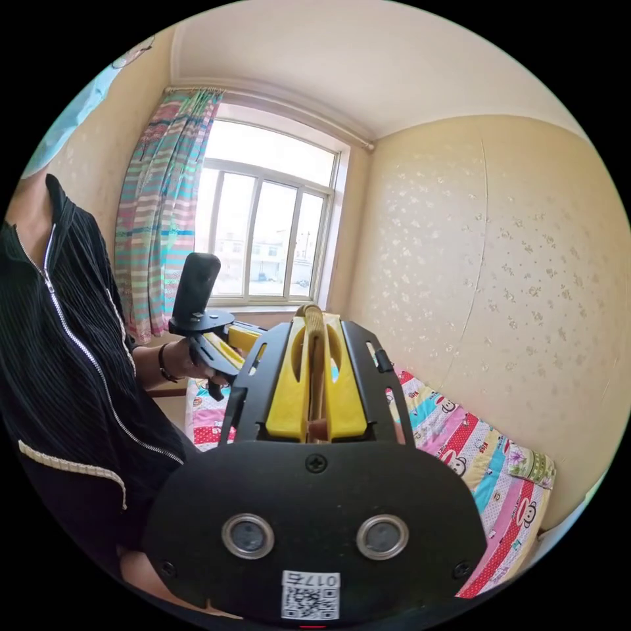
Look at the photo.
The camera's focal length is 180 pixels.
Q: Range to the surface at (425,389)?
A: 1395 millimeters
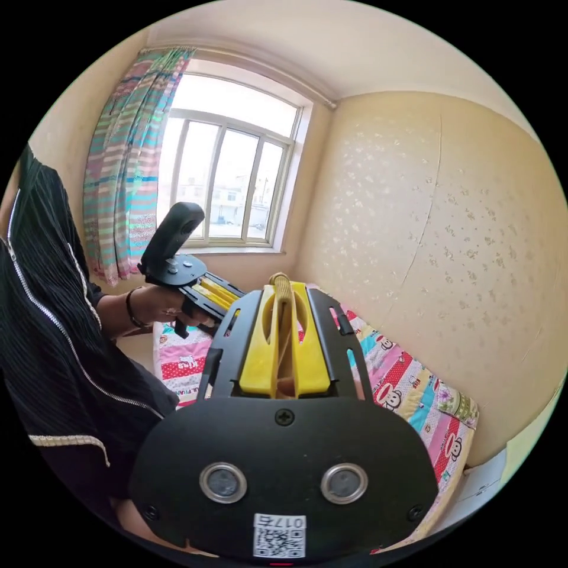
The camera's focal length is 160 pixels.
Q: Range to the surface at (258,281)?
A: 2287 millimeters
